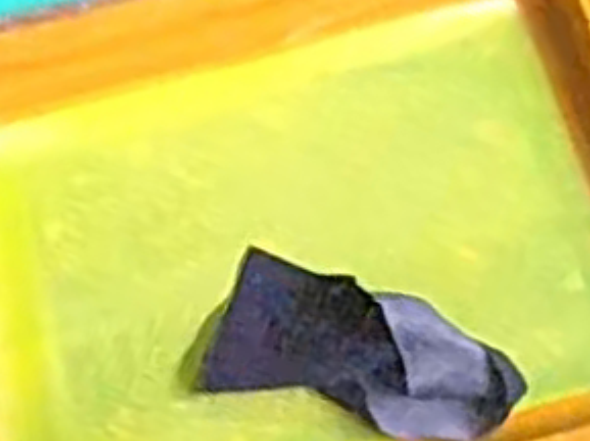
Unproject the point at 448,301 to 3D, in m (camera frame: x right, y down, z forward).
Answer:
(0.084, 0.044, 0.731)

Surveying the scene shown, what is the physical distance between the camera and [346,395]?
698 millimetres

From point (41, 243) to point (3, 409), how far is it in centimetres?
9.9

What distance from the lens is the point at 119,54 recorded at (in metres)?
0.789

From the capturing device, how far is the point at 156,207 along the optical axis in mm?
766

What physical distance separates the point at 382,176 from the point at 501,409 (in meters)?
0.160

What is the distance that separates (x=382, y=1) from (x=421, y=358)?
23.0 cm

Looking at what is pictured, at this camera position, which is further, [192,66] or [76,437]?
[192,66]

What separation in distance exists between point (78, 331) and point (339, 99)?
0.201m

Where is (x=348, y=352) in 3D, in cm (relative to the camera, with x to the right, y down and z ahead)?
(2.8, 7.0, 70.1)

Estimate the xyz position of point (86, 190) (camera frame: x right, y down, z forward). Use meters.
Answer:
(-0.118, -0.016, 0.767)

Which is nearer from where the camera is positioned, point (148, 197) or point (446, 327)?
point (446, 327)

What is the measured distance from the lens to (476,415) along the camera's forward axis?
0.678m

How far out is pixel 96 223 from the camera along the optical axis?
2.496 feet

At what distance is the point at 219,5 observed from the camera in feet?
2.603

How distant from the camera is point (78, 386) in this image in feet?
2.360

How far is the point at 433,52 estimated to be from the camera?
781 millimetres

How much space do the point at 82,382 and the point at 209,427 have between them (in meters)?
0.074

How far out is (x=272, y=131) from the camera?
2.554ft

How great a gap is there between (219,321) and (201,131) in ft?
0.398
